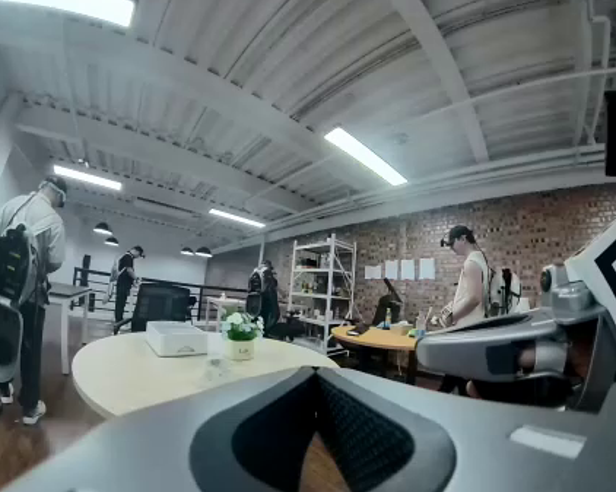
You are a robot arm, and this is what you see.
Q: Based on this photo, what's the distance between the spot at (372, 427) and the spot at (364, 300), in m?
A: 3.58 m.
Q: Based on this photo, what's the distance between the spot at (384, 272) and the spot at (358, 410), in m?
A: 3.46 m.
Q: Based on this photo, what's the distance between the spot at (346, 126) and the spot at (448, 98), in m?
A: 1.15 m.
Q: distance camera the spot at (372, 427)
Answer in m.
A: 0.06 m.
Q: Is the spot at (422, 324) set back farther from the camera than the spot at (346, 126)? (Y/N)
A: N.
